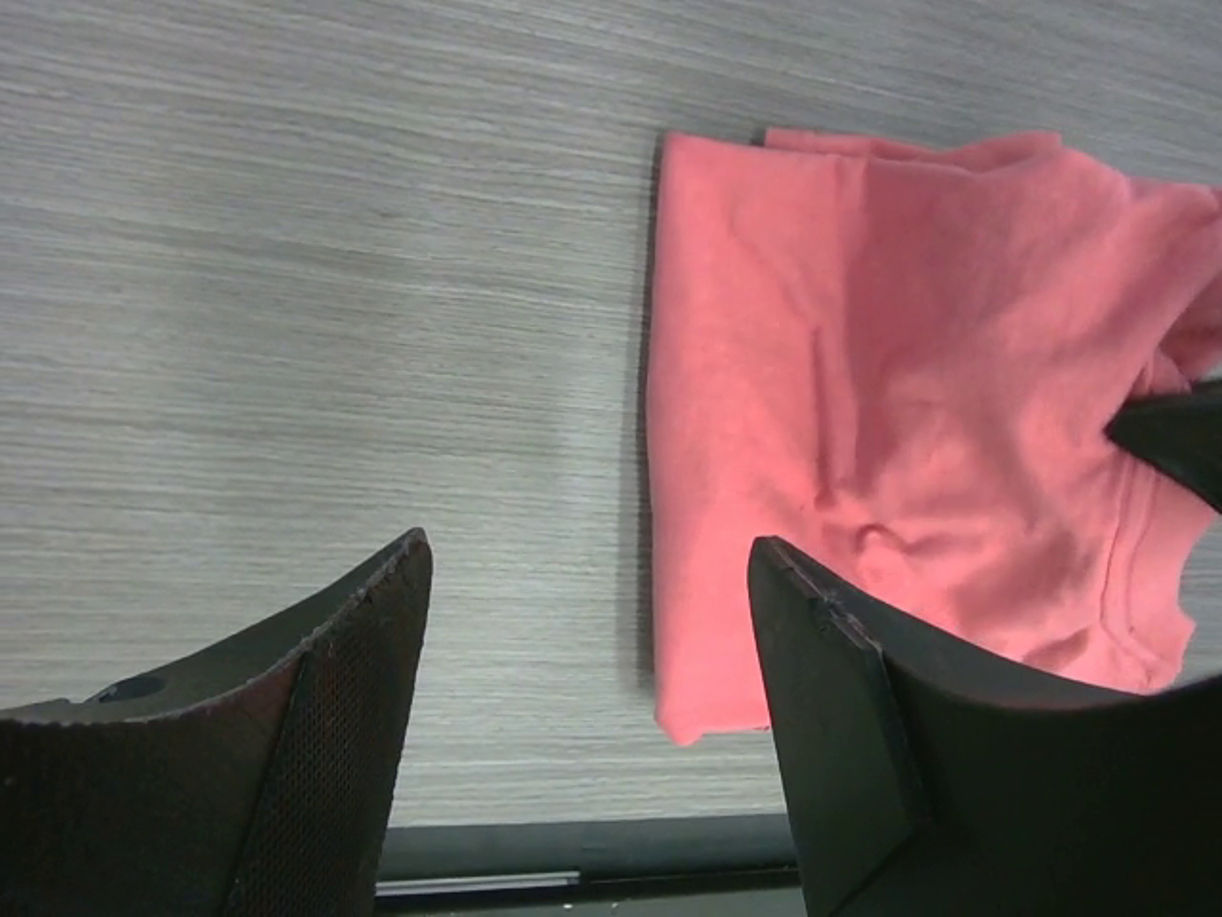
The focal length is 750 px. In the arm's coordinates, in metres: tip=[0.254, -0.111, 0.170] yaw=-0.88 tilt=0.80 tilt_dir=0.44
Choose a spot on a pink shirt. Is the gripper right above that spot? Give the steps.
Pink shirt: pixel (898, 383)
Spot straight below the gripper: (502, 467)
Gap right in the image ≈ 0.141 m
Gap up in the image ≈ 0.034 m
Image right, in the arm's axes = (cos(yaw), sin(yaw)) = (cos(-0.88), sin(-0.88)) = (0.637, -0.771)
Image up, in the arm's axes = (-sin(yaw), cos(yaw)) = (0.771, 0.637)
Move = gap right × image right + gap up × image up = 0.141 × (0.637, -0.771) + 0.034 × (0.771, 0.637) = (0.116, -0.087) m
Target = tip + move = (0.254, -0.111) + (0.116, -0.087) = (0.370, -0.198) m
Distance to move = √(0.116² + (-0.087)²) = 0.145 m
Lined up (within 0.02 m)? 0.145 ≥ 0.02, so no
